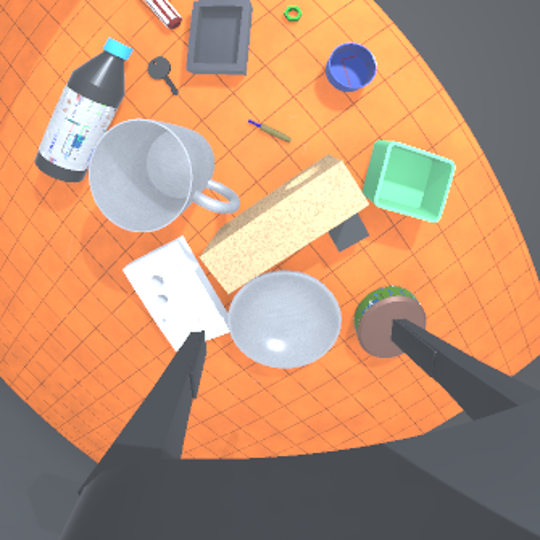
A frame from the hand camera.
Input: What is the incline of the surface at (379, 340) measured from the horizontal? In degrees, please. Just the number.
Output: 0
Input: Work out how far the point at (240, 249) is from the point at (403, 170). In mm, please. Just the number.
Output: 194
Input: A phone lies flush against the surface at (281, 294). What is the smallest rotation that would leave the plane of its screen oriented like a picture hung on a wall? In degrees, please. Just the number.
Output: 90
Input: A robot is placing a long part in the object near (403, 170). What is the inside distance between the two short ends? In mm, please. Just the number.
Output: 65
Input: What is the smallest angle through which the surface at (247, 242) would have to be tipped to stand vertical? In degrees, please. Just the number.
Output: 90
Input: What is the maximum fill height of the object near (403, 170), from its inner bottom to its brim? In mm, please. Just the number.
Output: 49
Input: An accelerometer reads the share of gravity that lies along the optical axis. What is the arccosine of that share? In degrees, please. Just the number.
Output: 23
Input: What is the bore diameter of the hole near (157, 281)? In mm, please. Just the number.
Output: 16
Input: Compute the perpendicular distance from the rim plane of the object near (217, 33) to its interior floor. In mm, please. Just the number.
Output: 17
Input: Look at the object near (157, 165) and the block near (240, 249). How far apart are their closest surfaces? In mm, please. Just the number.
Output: 11
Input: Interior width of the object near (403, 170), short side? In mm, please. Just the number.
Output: 56
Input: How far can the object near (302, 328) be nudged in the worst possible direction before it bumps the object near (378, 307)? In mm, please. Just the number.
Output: 22
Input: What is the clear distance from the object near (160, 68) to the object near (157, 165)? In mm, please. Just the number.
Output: 35
